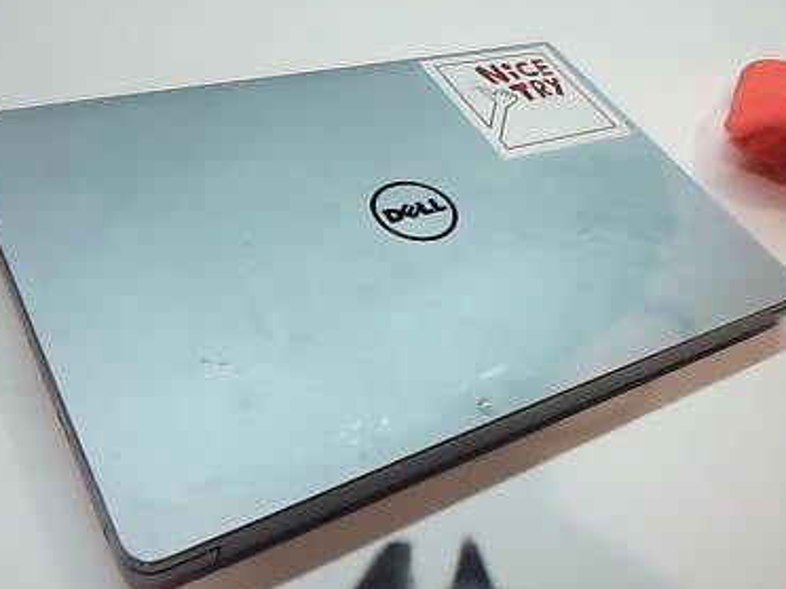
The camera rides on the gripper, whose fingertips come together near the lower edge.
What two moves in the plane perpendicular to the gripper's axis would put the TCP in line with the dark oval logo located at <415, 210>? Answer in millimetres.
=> left 46; down 140
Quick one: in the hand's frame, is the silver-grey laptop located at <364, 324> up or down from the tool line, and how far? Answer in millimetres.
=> down 151
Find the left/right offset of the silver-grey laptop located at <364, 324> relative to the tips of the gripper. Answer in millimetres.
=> left 58
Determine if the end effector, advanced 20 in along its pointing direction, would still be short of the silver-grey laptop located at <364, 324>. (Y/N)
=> N
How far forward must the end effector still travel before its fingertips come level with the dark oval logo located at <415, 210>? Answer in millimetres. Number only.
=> 319
